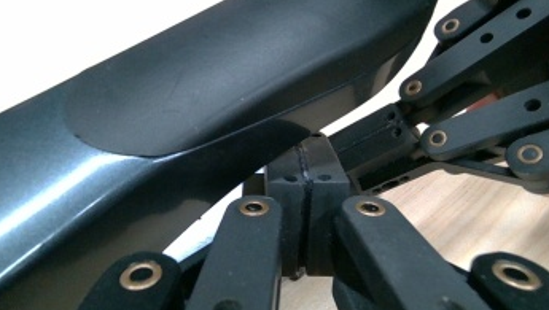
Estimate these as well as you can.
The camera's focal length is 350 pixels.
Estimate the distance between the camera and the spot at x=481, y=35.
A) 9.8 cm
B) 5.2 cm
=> A
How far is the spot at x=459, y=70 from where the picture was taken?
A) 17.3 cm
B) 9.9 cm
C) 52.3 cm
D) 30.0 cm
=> B
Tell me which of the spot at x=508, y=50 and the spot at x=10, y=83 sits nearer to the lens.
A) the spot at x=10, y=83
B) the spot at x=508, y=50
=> B
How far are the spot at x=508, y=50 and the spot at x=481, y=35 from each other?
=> 0.8 cm
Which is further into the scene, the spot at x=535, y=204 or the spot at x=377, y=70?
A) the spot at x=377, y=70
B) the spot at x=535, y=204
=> B
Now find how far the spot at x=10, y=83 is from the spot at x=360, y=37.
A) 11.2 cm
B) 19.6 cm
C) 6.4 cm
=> B
